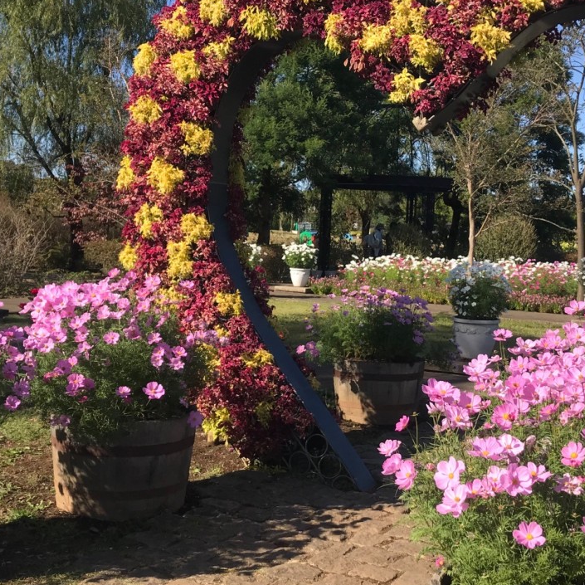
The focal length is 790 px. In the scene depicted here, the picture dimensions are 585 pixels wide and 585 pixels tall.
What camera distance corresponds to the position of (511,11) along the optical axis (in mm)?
3917

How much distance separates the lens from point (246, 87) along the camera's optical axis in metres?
5.24

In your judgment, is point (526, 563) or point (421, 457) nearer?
point (526, 563)

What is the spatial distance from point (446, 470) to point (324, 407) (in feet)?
9.14

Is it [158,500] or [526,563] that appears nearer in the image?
[526,563]

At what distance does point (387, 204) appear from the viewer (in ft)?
106

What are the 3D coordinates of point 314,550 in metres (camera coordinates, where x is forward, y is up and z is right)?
(3.70, -1.18, 0.10)

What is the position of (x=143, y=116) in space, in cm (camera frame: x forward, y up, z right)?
(522, 116, -98)

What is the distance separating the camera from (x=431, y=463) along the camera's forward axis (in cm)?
250

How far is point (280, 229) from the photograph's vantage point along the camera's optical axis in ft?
151

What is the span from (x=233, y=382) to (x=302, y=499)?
35.4 inches

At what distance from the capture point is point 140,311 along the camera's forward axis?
4164 millimetres

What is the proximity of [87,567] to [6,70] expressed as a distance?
1610 cm

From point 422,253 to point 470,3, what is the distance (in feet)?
61.3

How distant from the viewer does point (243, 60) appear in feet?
16.5

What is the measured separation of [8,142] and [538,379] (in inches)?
690

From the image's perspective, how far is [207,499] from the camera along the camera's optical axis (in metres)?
4.39

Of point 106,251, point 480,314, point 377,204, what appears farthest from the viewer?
point 377,204

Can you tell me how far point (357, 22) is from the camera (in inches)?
171

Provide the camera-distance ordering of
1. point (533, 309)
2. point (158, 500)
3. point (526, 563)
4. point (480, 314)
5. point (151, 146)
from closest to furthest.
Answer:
point (526, 563) < point (158, 500) < point (151, 146) < point (480, 314) < point (533, 309)

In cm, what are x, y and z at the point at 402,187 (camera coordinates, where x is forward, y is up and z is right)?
(2206, 297, 311)

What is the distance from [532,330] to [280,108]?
490 inches

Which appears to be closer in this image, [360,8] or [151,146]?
[360,8]
